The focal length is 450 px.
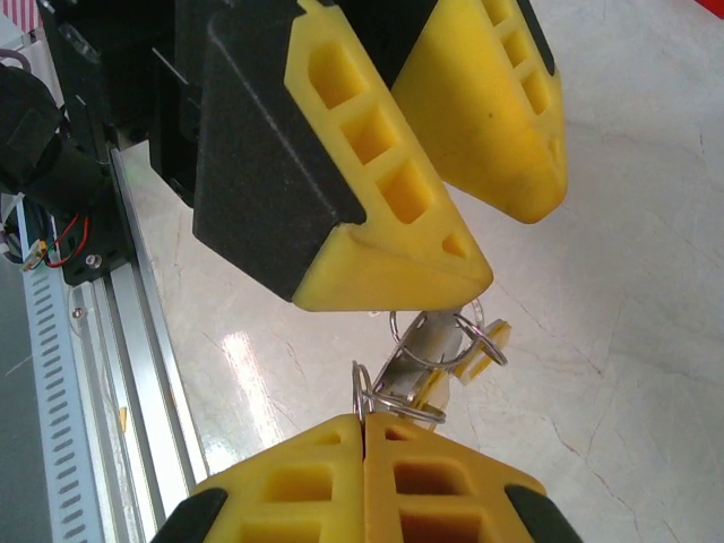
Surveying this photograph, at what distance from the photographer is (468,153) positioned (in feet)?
0.410

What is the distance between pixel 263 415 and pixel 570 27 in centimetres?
43.1

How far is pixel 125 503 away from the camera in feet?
1.086

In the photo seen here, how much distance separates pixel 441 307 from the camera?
95 millimetres

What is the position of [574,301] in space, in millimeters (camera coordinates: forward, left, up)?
(315, -155, -20)

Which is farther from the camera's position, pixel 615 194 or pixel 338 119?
pixel 615 194

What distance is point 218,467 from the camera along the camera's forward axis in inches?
12.85

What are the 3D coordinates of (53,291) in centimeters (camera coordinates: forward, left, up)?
(42.0, 28.9, -1.7)

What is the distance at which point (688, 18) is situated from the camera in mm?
379

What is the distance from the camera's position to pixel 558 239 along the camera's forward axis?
33.4cm

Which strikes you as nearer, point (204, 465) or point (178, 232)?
point (204, 465)

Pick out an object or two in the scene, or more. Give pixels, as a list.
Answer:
- keyring (363, 393)

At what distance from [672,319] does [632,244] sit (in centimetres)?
5.8

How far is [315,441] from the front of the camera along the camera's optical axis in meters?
0.078

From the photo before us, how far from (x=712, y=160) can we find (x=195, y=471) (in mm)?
450

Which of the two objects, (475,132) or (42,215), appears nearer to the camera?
(475,132)

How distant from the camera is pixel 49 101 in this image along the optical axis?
364 mm
